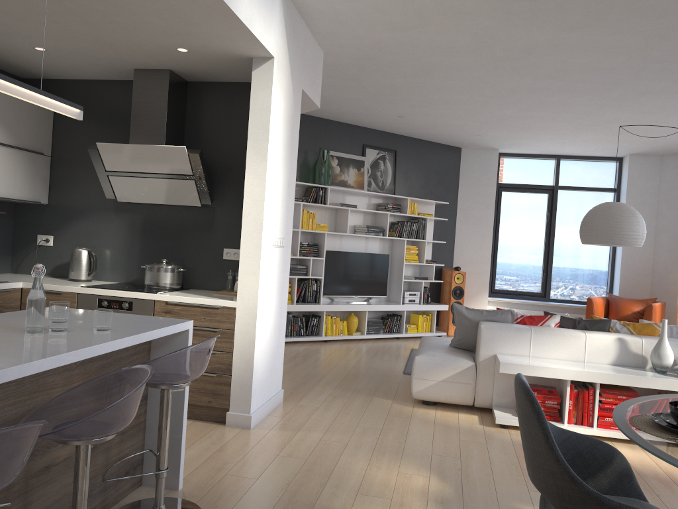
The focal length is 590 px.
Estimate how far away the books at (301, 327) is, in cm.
765.9
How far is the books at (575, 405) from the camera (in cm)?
442.8
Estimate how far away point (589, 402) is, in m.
4.38
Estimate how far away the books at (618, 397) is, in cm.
436.2
